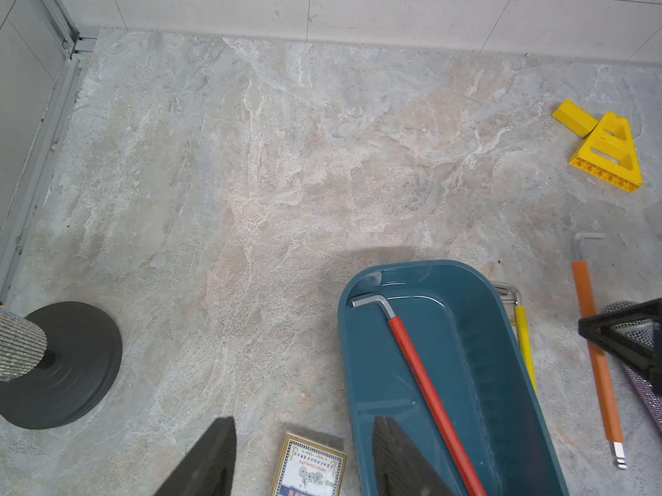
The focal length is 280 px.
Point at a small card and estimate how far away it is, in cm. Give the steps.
Location: (310, 466)
Edges: (277, 470), (340, 486)
Size in the image = √((340 − 277)² + (486 − 470)²) = 65 px
Real size ≈ 5.7 cm
Depth = focal length × real size / size in the image = 280 × 5.7 / 65 = 24.6 cm
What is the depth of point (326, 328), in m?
0.315
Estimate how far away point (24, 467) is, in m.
0.250
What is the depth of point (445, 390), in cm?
29.8
